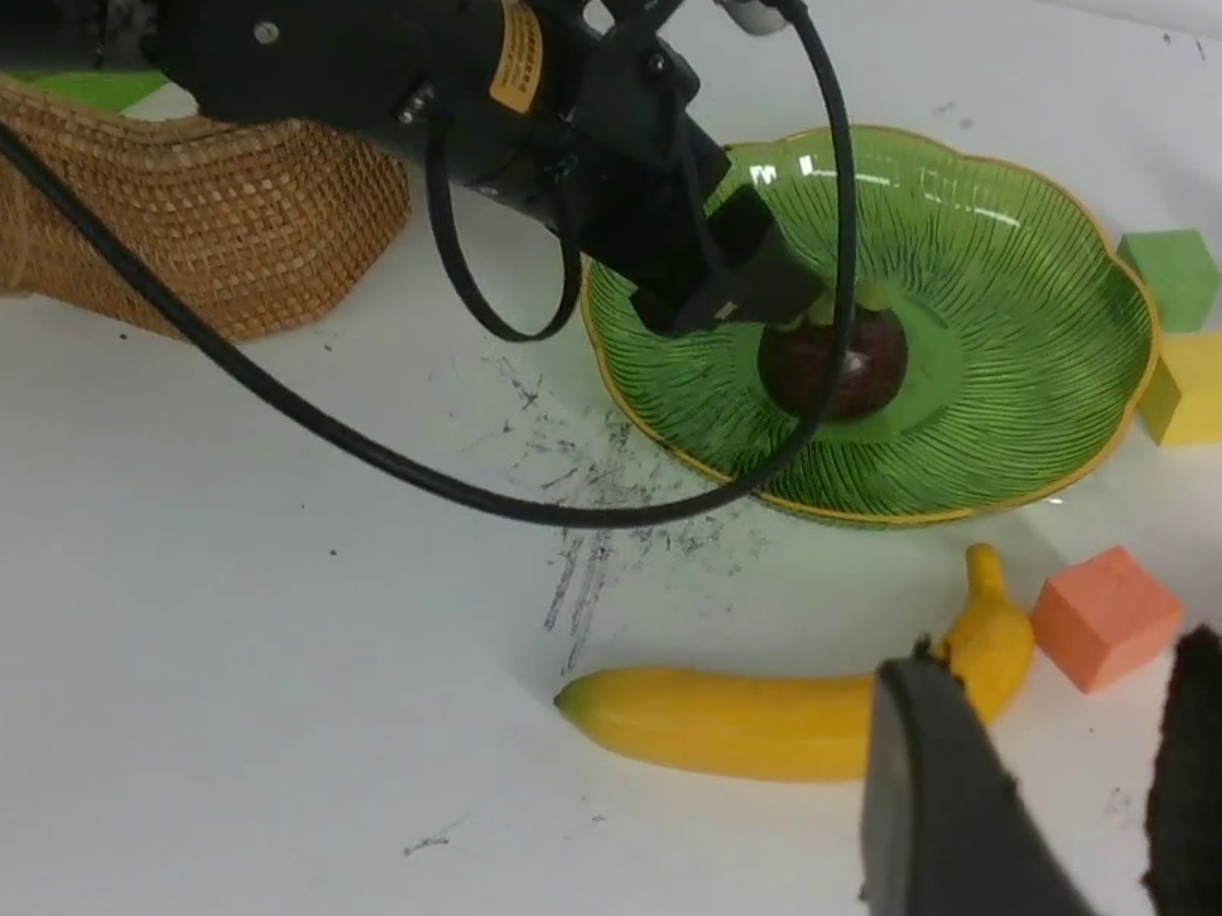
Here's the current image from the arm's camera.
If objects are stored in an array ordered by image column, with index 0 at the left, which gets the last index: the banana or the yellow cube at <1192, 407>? the yellow cube
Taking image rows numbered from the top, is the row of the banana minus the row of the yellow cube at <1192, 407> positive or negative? positive
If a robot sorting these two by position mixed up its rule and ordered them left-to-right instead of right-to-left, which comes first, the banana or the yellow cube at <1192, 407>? the banana
